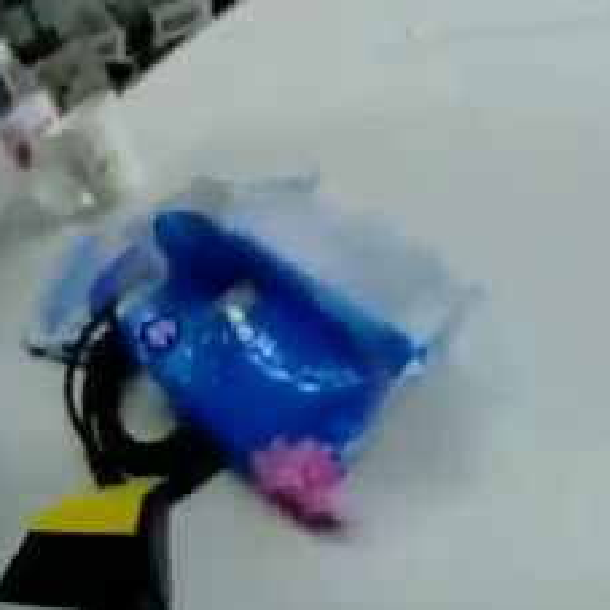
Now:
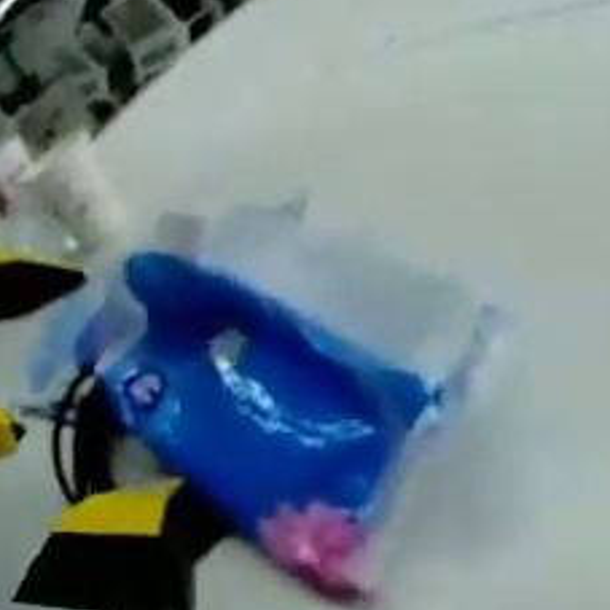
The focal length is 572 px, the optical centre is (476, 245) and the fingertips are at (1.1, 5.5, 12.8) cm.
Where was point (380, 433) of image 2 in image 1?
[369, 383]
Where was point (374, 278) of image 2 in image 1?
[375, 249]
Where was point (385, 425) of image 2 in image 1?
[374, 376]
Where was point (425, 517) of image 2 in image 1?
[401, 456]
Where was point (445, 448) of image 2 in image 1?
[424, 397]
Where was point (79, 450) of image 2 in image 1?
[89, 390]
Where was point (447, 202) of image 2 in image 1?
[447, 191]
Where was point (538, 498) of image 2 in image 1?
[501, 452]
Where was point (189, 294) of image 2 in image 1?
[211, 250]
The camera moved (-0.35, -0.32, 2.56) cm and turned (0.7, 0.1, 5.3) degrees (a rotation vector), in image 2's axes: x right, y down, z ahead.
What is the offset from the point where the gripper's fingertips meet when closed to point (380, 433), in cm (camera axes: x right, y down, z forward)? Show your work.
In image 1: (369, 383)
Lens distortion: too large to triangulate
Depth: about 15.3 cm
Right of the camera: about -2.7 cm
Down from the camera: about 5.3 cm
From the fingertips = (right, down, depth) - fingertips = (-2.7, 5.3, 15.3) - (1.1, 5.5, 12.8) = (-3.8, -0.2, 2.5) cm
Between the fingers? no
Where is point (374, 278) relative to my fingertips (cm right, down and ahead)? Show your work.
In image 1: (375, 249)
Lens distortion: small
Corrected for the turn = (375, 249) rotated by (-0.7, -0.1, -5.3) degrees = (375, 265)
Disparity in y = 265 - 278 = -13 px
Pixels from centre = 265 - 245 = 20 px
Depth = (focal length * move down - pixels from centre * move ahead) / disparity = (572 * (-0.32) - 20 * 2.56) / (-13) = (-183.04 - 51.2) / (-13) = -234.24 / (-13) = 18.0 cm
Right of the camera = (x - centre x) * depth / focal length = (374 - 476) * 18.0 / 572 = -3.2 cm
Down from the camera = (y - centre y) * depth / focal length = (278 - 245) * 18.0 / 572 = 1.0 cm
From the fingertips = (right, down, depth) - fingertips = (-3.2, 1.0, 18.0) - (1.1, 5.5, 12.8) = (-4.3, -4.5, 5.2) cm
Between the fingers? no
